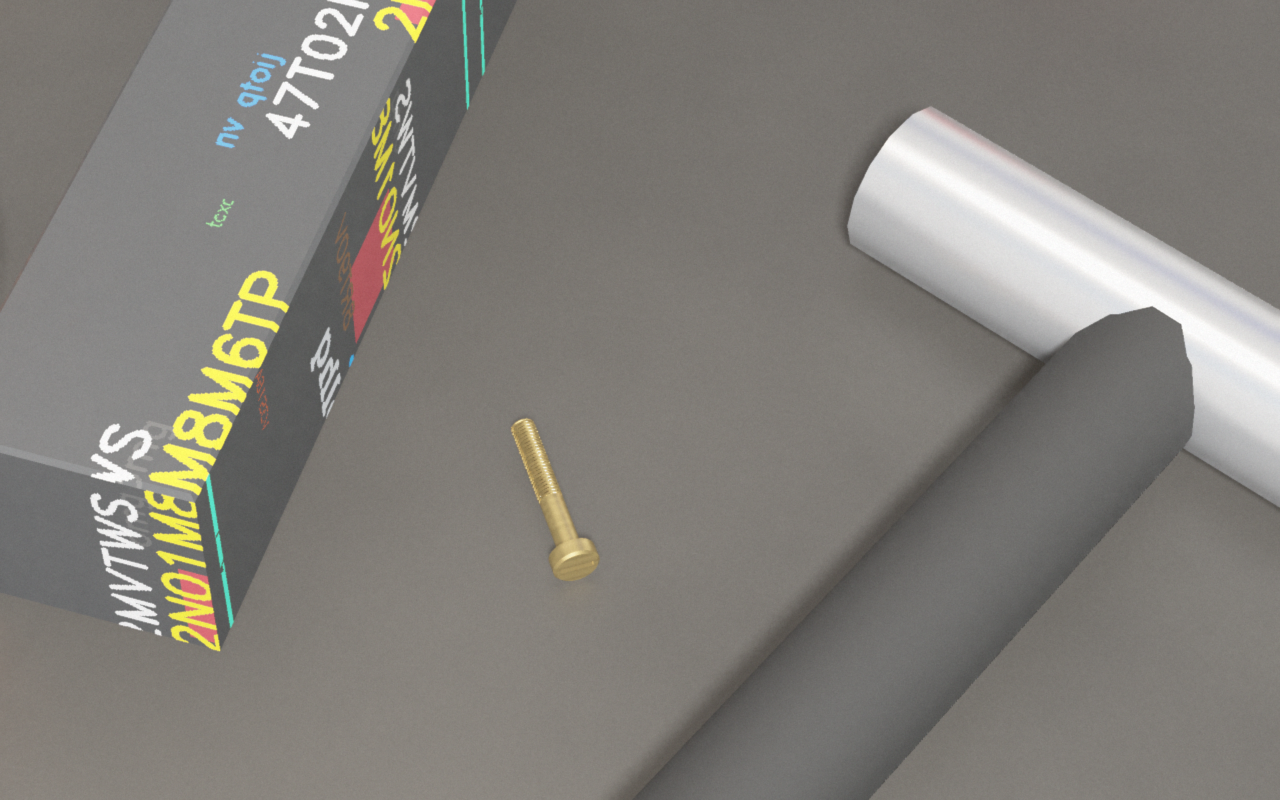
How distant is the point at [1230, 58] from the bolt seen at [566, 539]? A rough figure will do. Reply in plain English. 16 cm
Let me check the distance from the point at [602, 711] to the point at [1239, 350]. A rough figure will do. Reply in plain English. Straight line: 11 cm.
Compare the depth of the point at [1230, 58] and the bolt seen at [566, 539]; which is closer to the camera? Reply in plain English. The bolt seen at [566, 539] is nearer.
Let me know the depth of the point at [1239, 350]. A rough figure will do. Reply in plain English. About 47 cm from the camera.
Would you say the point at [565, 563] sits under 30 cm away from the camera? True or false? false
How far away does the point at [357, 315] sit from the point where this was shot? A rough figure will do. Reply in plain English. The camera is 50 cm from the point at [357, 315].
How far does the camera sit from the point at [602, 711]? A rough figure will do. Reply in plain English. The depth is 46 cm.
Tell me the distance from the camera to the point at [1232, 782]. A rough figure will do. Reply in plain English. I'd say 46 cm.
